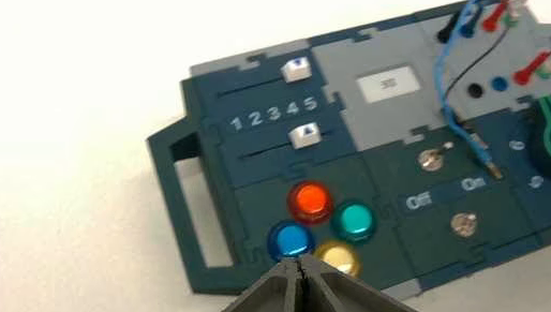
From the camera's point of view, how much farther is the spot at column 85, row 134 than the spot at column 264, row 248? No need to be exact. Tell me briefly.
Depth difference is 0.12 m.
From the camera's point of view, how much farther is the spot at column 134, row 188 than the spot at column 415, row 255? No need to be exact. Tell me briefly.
Depth difference is 0.09 m.
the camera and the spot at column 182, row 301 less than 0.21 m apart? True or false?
false
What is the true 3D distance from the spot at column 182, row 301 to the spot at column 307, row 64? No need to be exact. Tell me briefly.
Roughly 0.21 m in a straight line.
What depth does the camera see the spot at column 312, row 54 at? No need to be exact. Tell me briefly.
0.39 m or so.
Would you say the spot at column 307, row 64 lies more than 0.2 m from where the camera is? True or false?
true
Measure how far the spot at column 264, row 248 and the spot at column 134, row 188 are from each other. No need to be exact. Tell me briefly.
About 0.16 m apart.
